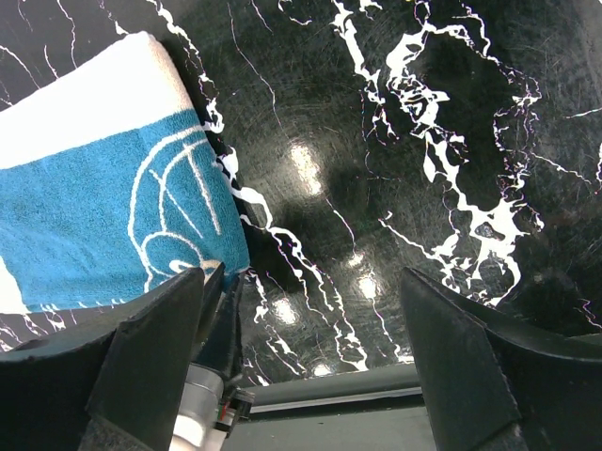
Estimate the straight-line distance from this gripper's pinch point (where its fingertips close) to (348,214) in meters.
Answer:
0.115

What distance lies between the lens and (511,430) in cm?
7.2

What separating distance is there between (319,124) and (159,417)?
0.611ft

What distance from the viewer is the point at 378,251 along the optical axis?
0.259 m

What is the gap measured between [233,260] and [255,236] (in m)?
0.025

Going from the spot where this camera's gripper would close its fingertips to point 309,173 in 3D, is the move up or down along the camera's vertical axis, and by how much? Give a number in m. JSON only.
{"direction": "up", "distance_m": 0.058}

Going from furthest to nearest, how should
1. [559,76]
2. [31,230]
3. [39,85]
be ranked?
[31,230], [39,85], [559,76]

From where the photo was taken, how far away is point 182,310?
12.5 cm

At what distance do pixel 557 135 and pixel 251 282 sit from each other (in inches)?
9.17

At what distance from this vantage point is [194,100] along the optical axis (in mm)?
258

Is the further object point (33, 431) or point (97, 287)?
point (97, 287)

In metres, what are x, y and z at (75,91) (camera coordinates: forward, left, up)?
(0.261, 0.164, 0.099)

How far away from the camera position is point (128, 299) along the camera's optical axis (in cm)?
33.3

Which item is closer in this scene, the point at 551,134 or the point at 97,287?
the point at 551,134

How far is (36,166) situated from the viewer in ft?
1.000

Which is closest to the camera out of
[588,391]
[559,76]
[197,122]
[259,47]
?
[588,391]

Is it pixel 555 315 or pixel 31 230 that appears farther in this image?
pixel 31 230

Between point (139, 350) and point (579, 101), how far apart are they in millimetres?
228

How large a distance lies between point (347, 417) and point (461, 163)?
0.809ft

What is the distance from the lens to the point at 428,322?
0.118 m

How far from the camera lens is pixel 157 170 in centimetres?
26.4

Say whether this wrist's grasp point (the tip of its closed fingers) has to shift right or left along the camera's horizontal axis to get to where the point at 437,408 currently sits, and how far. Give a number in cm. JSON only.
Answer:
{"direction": "right", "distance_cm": 4.2}

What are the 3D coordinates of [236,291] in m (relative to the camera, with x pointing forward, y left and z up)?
(0.275, 0.051, -0.046)

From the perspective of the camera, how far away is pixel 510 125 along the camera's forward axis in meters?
0.202

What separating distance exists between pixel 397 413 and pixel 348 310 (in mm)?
109

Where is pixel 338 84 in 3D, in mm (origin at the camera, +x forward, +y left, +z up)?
(223, -20, 88)

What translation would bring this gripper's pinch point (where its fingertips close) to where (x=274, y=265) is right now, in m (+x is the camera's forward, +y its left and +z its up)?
(0.145, 0.023, -0.009)
